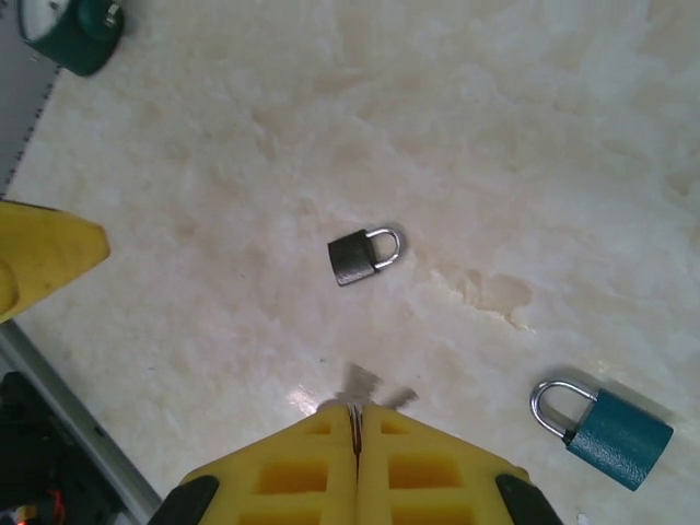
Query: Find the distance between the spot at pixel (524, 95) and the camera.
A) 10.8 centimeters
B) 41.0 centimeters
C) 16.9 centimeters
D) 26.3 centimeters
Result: D
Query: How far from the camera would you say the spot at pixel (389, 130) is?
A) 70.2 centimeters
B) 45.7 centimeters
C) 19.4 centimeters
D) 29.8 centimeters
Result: D
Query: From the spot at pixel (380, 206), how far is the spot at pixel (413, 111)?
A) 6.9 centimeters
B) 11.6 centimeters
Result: A
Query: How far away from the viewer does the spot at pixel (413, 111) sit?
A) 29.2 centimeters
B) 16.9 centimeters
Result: A
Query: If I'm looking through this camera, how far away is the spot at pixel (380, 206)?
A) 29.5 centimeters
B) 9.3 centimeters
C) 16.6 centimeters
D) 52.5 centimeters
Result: A
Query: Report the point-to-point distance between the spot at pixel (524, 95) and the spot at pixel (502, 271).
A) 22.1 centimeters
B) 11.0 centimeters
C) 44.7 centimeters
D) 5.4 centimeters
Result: B
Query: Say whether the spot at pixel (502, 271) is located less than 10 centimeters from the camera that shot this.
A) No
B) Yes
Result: A
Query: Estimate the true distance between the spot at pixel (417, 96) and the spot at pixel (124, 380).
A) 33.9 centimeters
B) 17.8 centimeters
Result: A
